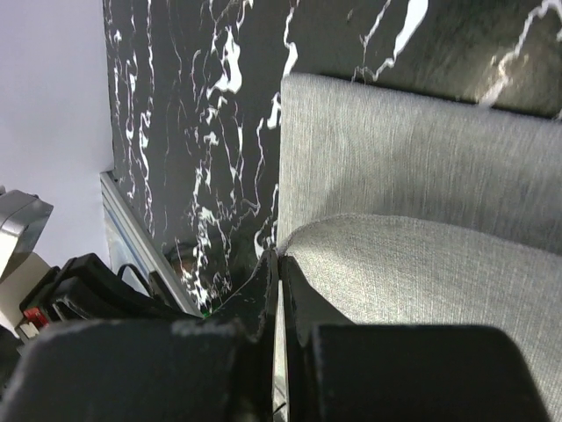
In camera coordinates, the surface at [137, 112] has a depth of 0.379 m.
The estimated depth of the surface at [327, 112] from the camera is 0.164 m.
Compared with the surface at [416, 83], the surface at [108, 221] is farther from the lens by 0.499 m.
